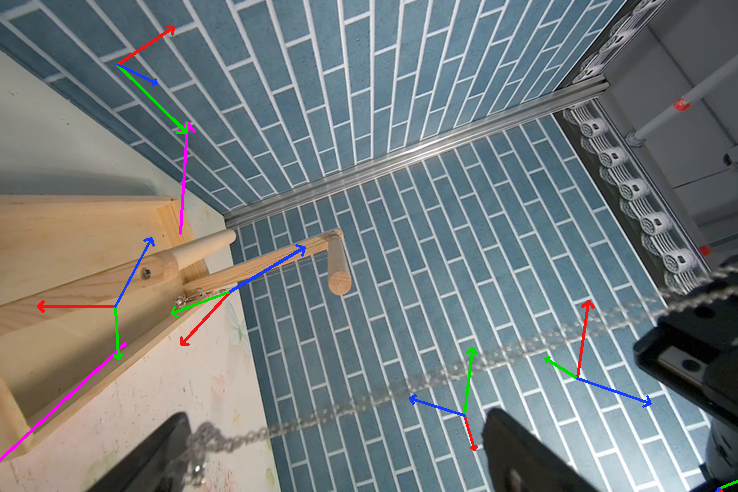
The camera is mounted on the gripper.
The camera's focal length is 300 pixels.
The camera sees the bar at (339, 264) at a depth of 25 centimetres.
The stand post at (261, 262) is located 33 centimetres from the end effector's fingertips.
